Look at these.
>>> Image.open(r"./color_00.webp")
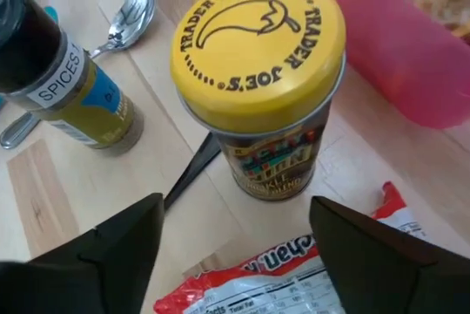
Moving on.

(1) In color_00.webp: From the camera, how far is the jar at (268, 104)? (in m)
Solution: 0.067 meters
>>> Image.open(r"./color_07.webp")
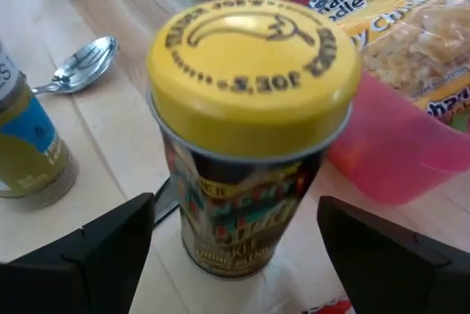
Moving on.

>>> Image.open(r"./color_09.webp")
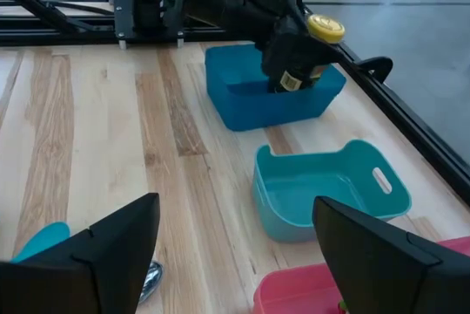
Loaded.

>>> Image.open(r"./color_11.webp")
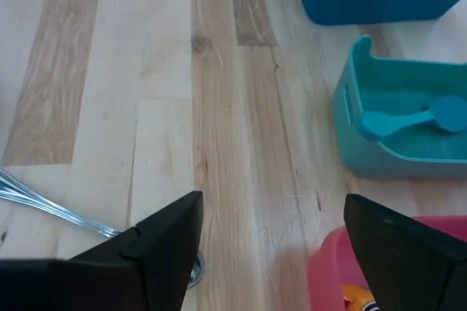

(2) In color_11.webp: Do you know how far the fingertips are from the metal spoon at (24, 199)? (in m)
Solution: 0.179 meters
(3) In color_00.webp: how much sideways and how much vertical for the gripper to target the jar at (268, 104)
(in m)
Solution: right: 0.003 meters, then up: 0.044 meters
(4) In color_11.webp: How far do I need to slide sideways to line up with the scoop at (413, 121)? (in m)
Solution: right: 0.107 meters
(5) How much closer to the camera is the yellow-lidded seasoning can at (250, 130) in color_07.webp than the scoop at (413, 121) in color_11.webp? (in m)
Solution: 0.150 meters
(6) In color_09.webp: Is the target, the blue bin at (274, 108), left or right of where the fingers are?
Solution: right
